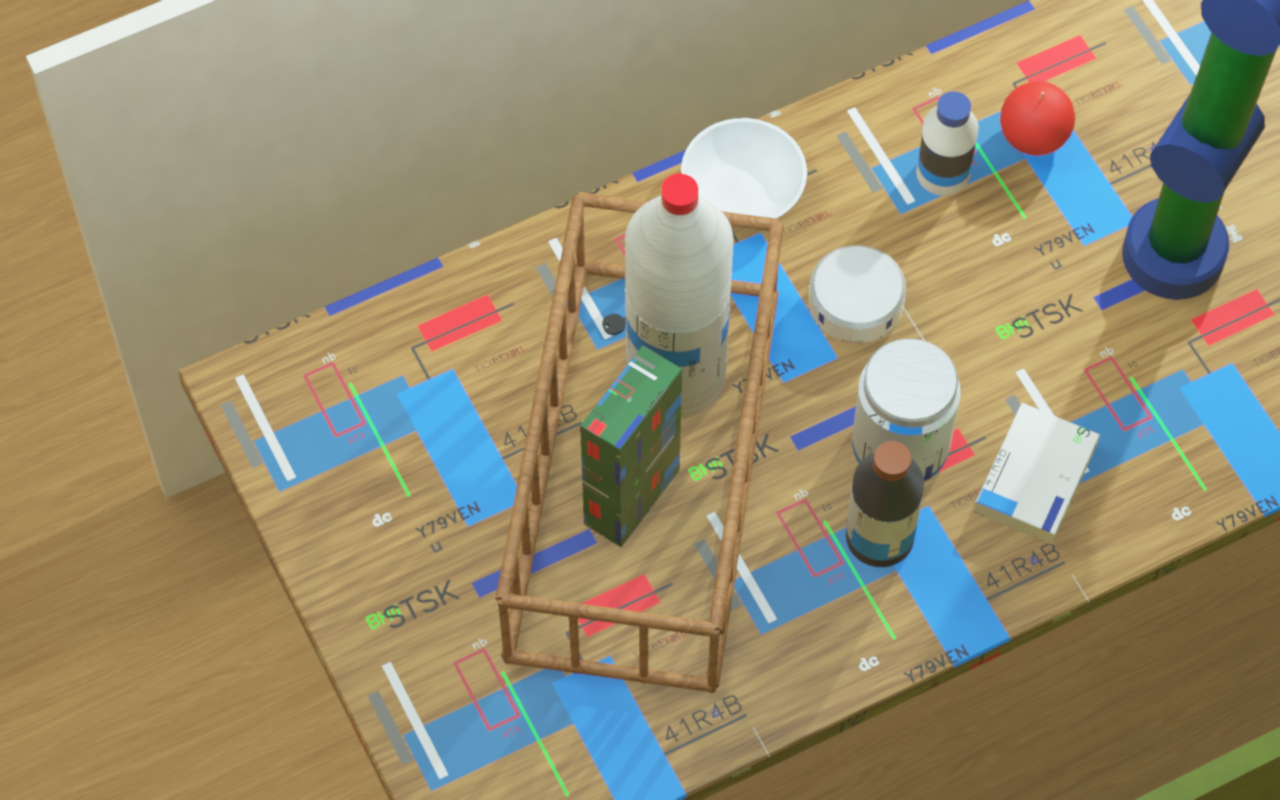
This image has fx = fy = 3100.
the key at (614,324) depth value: 2.75 meters
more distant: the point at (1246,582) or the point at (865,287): the point at (1246,582)
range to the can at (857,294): 2.73 meters
